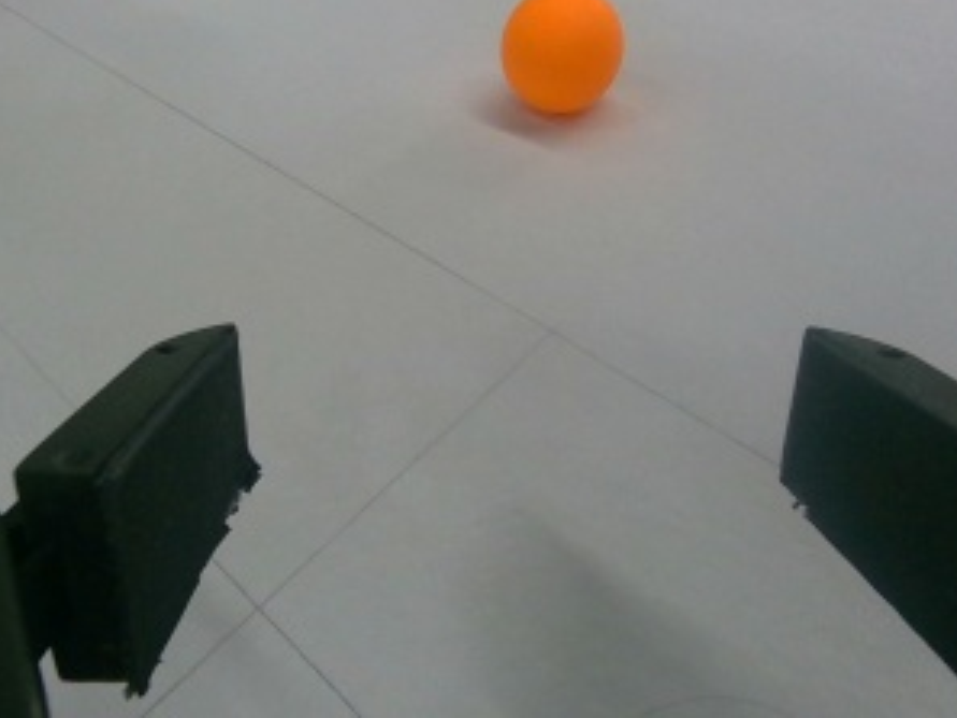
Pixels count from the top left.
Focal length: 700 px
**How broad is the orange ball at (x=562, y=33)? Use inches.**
1.5in wide.

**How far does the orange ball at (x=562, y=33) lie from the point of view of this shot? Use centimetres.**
Its depth is about 21.5cm.

